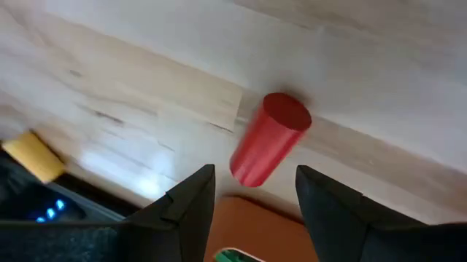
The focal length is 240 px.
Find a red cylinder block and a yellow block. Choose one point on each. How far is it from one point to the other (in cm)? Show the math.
Red cylinder block: at (281, 124), depth ≈ 11.9 cm
Yellow block: at (26, 149), depth ≈ 27.3 cm
Gap in the image plane ≈ 26.8 cm
Depth gap = 27.3 - 11.9 = 15.4 cm
Straight-line distance = √(gap in the image plane² + depth gap²) = √(26.8² + 15.4²) = 30.9 cm
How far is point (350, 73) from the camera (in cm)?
12.0
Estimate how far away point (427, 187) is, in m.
0.143
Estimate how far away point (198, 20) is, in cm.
13.3
